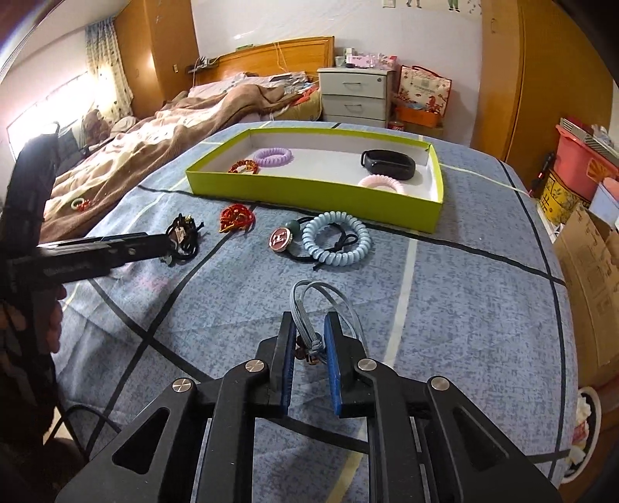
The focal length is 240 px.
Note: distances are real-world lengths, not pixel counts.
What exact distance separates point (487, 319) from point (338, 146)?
0.277 meters

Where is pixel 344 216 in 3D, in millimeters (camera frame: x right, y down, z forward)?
(30, -36, 193)

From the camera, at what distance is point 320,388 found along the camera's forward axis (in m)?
0.115

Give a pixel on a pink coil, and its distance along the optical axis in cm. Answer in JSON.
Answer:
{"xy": [381, 182], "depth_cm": 23.5}

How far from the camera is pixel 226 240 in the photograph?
20.1 centimetres

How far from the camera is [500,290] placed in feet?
0.458

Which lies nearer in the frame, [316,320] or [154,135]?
[316,320]

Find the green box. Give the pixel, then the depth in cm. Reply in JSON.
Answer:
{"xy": [309, 193], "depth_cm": 20.3}

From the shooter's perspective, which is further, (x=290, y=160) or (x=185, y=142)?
(x=185, y=142)

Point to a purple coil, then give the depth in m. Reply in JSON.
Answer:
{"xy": [272, 156], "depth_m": 0.310}

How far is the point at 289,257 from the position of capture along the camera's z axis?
7.13 inches

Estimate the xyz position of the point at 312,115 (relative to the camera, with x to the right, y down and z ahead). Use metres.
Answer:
(0.027, -0.823, 1.176)

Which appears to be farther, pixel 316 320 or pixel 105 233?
pixel 105 233

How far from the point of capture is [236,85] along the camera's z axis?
1325 mm

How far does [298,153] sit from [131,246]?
247 millimetres

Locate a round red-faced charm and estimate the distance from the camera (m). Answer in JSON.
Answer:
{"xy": [280, 238], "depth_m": 0.184}

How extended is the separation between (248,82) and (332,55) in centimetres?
63.3

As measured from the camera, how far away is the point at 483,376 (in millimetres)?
103

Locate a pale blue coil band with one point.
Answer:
(335, 238)

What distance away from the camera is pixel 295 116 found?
1065mm

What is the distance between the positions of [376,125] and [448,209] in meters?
1.229

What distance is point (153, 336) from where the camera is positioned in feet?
0.453

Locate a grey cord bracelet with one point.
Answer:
(317, 305)
